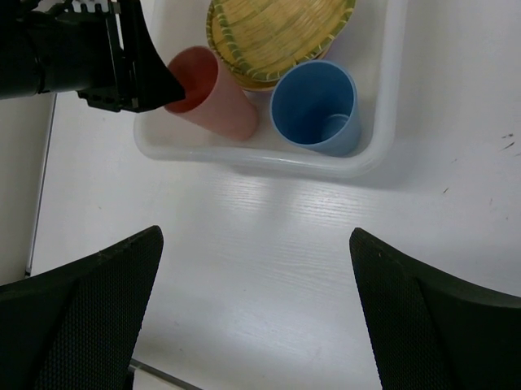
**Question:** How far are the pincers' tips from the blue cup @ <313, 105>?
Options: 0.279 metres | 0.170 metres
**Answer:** 0.279 metres

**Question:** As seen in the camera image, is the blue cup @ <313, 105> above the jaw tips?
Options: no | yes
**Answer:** yes

